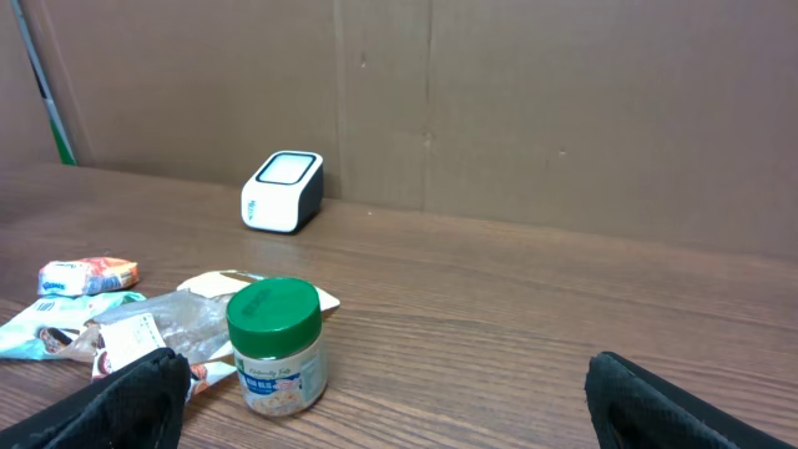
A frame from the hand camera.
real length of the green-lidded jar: 4.0 in.
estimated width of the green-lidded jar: 2.4 in.
